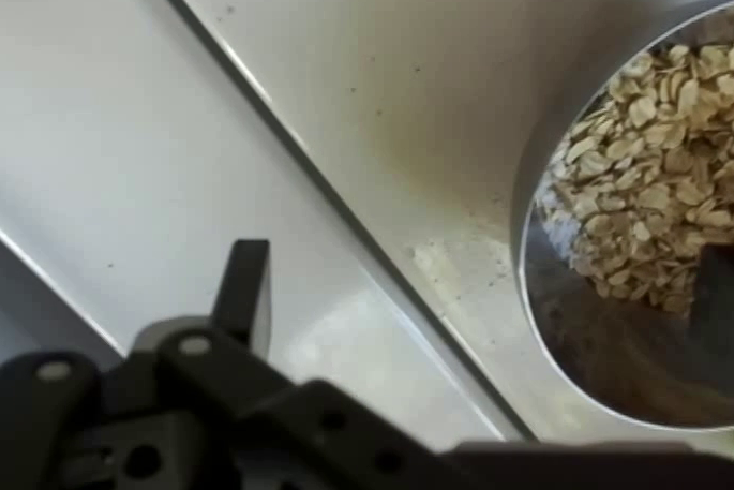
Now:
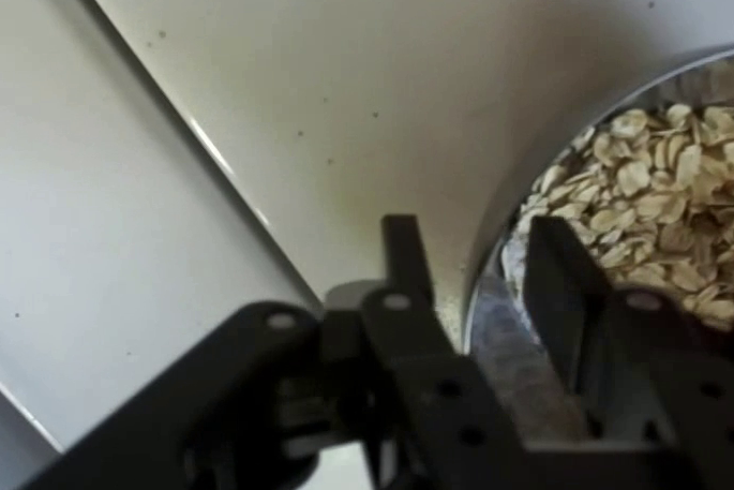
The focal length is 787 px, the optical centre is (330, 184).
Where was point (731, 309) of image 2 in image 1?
[726, 218]
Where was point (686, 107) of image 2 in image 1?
[684, 47]
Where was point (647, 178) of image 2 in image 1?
[654, 111]
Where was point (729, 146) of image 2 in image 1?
[721, 79]
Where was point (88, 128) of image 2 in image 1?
[168, 95]
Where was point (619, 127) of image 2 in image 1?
[630, 68]
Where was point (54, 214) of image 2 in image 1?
[140, 174]
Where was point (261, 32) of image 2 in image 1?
[317, 2]
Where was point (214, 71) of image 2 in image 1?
[277, 39]
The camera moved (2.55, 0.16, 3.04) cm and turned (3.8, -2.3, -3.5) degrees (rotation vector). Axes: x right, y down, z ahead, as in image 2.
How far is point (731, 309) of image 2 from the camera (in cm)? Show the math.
Same point in image 1: (726, 218)
Lens distortion: small
With the camera's turn undone = (726, 218) rotated by (-3.8, 2.3, 3.5) degrees = (765, 298)
Shift in x = 765 - 731 = 34 px
Pixels from centre = 765 - 330 = 435 px
Depth = (focal length * move right - pixels from centre * move ahead) / shift = (787 * 2.55 - 435 * 3.04) / 34 = (2006.85 - 1322.4) / 34 = 684.45 / 34 = 20.1 cm
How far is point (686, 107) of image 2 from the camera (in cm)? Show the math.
Same point in image 1: (684, 47)
Lens distortion: small
With the camera's turn undone = (684, 47) rotated by (-3.8, 2.3, 3.5) degrees = (726, 121)
Shift in x = 726 - 686 = 40 px
Pixels from centre = 726 - 330 = 396 px
Depth = (focal length * move right - pixels from centre * move ahead) / shift = (787 * 2.55 - 396 * 3.04) / 40 = (2006.85 - 1203.84) / 40 = 803.01 / 40 = 20.1 cm
